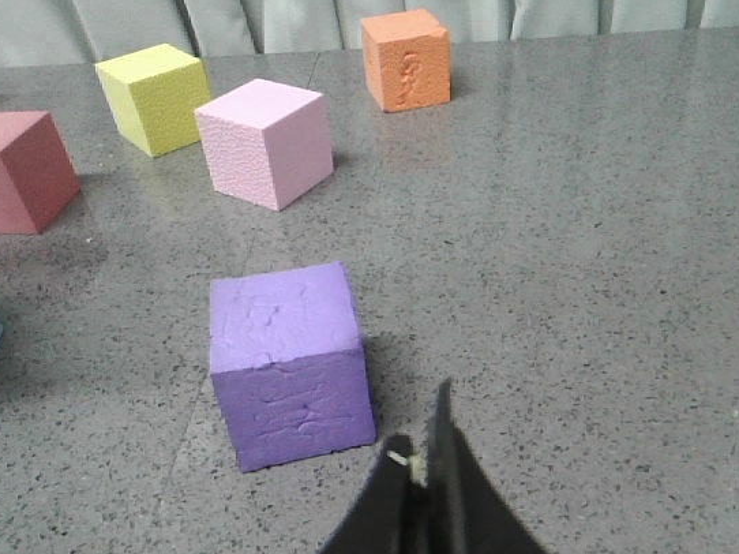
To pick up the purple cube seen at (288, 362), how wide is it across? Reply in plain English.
To fit around the purple cube seen at (288, 362), the fingers should spread 0.057 m.
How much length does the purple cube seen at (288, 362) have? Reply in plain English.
Lengthwise, the purple cube seen at (288, 362) comes in at around 0.081 m.
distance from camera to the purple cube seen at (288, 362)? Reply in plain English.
The image puts the purple cube seen at (288, 362) at a depth of 0.257 m.
